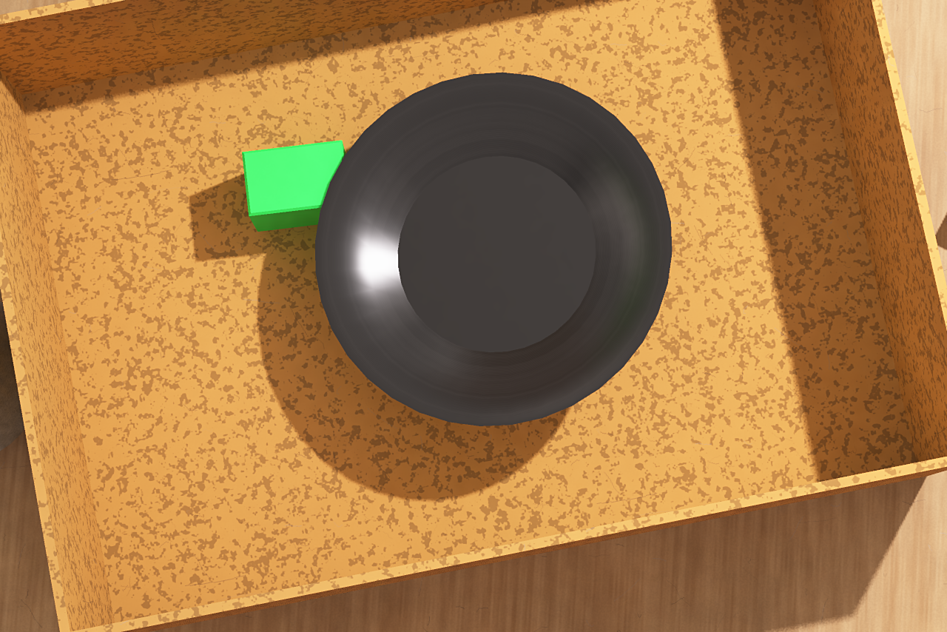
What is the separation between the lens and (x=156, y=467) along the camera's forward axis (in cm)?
102.9

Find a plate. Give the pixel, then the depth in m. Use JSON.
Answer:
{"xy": [493, 249], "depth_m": 0.998}

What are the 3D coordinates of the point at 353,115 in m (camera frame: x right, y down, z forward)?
(-0.056, -0.094, 1.050)

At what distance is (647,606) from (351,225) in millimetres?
219

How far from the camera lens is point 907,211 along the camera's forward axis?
0.948 meters

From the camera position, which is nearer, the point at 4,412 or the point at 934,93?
the point at 4,412

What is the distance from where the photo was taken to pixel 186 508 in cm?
102.7

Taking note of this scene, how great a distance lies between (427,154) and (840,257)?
7.82 inches

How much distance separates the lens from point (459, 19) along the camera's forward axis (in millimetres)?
1056

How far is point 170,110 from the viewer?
41.37 inches

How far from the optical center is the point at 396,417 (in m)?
1.032

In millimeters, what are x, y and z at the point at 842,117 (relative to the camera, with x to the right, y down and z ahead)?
(171, -92, 1043)

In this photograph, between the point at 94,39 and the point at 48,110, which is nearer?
the point at 94,39

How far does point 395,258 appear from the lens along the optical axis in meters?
1.003

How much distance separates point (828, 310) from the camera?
1.039m

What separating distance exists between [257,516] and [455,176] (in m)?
0.179

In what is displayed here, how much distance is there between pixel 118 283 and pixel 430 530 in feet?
0.602

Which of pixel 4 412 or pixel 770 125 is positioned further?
pixel 770 125
